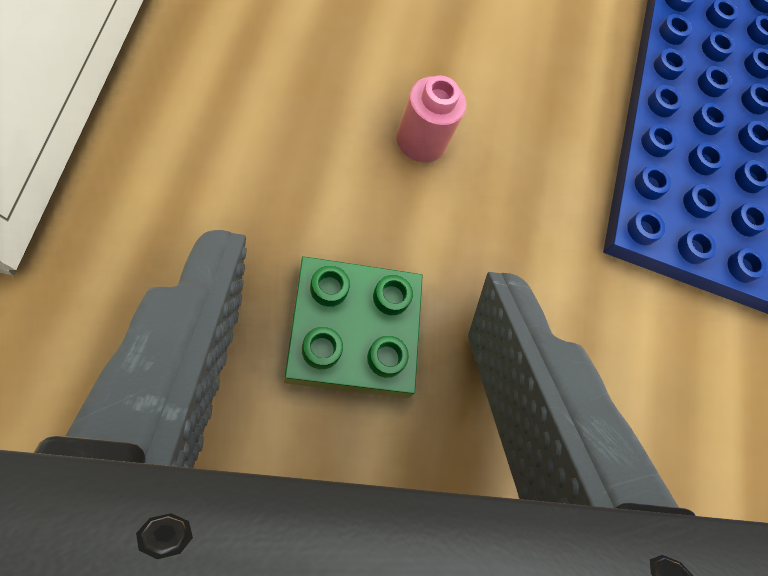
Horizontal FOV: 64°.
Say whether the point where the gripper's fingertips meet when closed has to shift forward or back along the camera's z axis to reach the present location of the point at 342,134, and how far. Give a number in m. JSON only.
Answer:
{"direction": "forward", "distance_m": 0.026}

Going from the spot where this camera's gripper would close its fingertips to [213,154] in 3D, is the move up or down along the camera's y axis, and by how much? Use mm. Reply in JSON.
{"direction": "up", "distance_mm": 37}

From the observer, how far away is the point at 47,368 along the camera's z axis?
142 millimetres

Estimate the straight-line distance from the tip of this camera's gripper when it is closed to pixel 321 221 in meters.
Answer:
0.03

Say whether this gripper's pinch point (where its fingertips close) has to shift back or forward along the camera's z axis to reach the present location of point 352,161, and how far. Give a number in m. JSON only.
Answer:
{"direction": "forward", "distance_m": 0.024}

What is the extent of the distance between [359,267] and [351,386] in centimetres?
3.1

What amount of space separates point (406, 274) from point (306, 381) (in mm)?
38

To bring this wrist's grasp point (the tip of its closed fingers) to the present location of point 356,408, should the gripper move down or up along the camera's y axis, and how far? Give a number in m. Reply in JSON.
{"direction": "down", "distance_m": 0.030}

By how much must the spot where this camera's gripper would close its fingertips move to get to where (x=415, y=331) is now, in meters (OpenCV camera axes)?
(0.013, 0.011, 0.002)

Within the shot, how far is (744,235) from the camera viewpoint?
185 mm

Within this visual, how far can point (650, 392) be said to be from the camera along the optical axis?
0.17 m

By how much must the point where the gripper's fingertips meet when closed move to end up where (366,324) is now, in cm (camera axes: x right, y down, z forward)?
(0.1, 0.9, 0.0)

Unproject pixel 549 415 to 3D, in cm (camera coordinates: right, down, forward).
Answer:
(2.9, 2.2, 10.6)

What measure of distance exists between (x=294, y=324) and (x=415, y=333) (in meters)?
0.03

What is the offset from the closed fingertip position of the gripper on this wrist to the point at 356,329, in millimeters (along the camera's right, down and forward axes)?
(-2, 10, 0)

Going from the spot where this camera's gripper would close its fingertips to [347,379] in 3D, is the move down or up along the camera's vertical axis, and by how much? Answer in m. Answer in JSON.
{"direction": "down", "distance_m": 0.022}

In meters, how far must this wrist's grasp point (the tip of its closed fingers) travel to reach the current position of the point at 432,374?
0.03

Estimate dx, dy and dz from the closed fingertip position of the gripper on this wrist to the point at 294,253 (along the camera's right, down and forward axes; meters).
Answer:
(-0.019, -0.009, 0.010)

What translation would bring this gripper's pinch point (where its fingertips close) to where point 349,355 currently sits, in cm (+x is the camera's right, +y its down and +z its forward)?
(-0.3, 1.6, -0.3)

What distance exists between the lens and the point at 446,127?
0.17m
